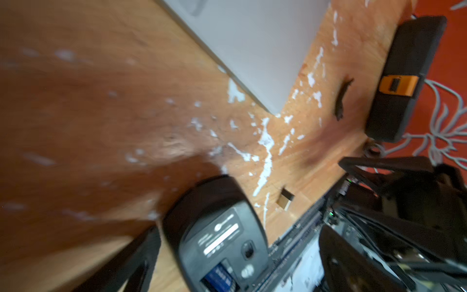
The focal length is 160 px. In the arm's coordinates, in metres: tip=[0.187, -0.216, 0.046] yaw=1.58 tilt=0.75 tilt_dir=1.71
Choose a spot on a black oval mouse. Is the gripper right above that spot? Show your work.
Black oval mouse: at (217, 228)
Where the gripper would land: (231, 229)
Offset right in the image ~ -0.009 m
Offset up in the image ~ 0.005 m
Image right, in the arm's axes = (cos(yaw), sin(yaw)) = (cos(1.58), sin(1.58)) = (-0.009, 1.000)
Image up, in the arm's axes = (-sin(yaw), cos(yaw)) = (-1.000, -0.009)
Move = offset right * image right + offset up * image up = -0.009 * (-0.009, 1.000) + 0.005 * (-1.000, -0.009) = (-0.005, -0.009) m
New position = tip + move = (0.187, -0.216) + (-0.005, -0.009) = (0.182, -0.225) m
Length of the move = sqrt((-0.005)**2 + (-0.009)**2) = 0.010 m
Lined up (within 0.02 m)? 0.010 < 0.02, so yes
